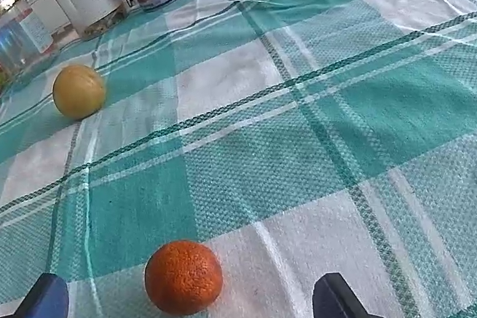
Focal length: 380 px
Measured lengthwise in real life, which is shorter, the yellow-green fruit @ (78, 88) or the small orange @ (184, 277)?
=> small orange
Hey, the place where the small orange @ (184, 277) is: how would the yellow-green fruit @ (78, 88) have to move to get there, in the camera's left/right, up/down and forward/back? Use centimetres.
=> right by 9.4, then down by 11.5, then back by 16.9
